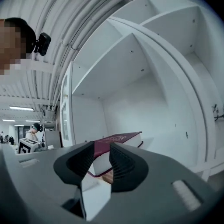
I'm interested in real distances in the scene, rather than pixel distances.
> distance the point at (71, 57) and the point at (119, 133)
1.271 m
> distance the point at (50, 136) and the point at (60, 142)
0.421 m
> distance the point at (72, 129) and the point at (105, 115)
0.254 m
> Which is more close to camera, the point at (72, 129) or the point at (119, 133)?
the point at (72, 129)
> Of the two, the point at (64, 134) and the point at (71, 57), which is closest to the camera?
the point at (64, 134)
